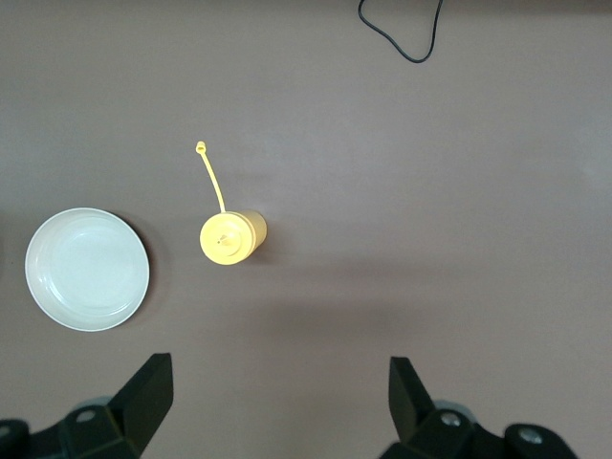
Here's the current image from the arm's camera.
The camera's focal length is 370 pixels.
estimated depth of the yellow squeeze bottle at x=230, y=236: 17 in
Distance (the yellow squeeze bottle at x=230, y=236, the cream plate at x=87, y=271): 13 in
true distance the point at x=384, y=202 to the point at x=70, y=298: 21 in
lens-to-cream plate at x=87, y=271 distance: 24 in
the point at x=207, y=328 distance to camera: 24 in
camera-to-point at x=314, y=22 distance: 22 in
